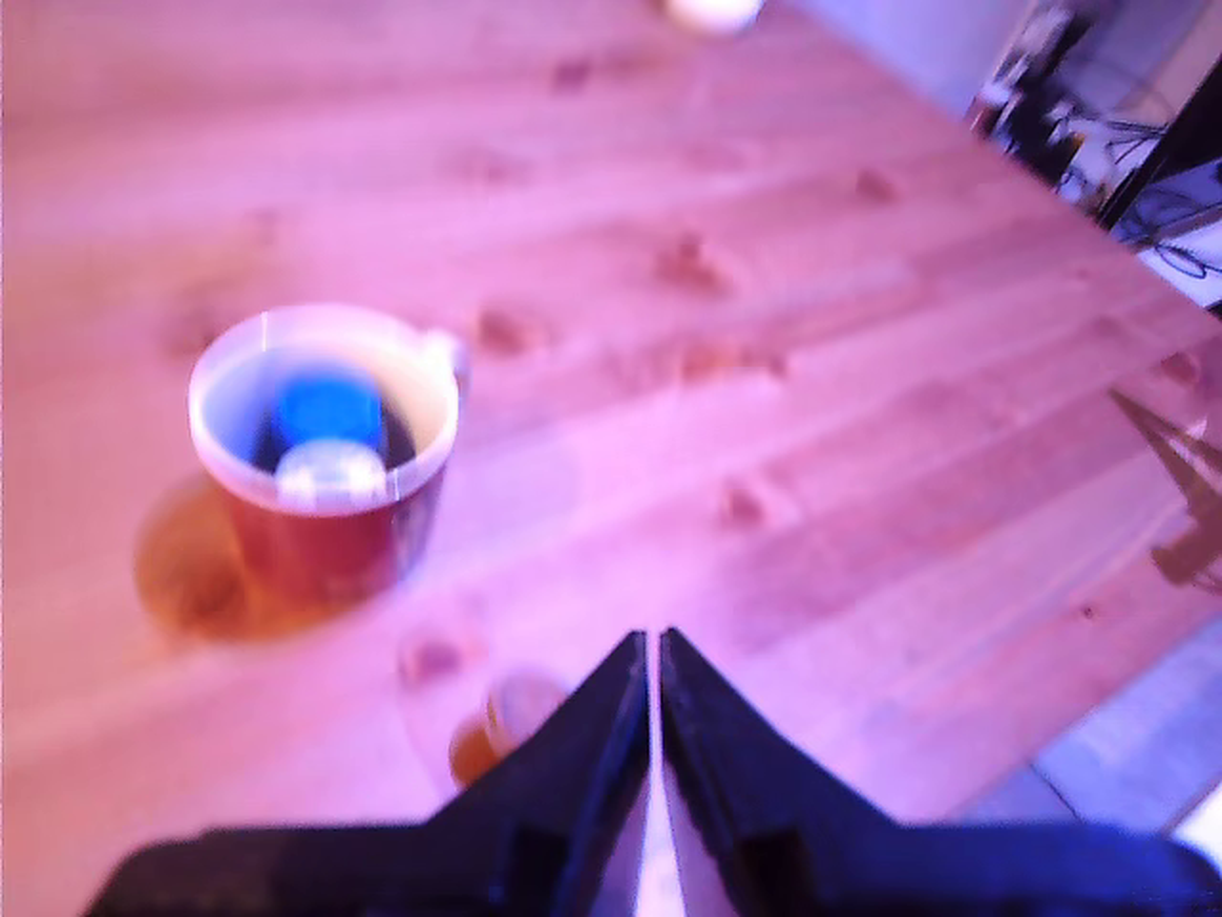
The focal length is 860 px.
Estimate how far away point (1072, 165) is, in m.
1.435
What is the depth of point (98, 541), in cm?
32.7
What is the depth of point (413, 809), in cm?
28.9
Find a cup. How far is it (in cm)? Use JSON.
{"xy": [333, 543], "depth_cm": 27.9}
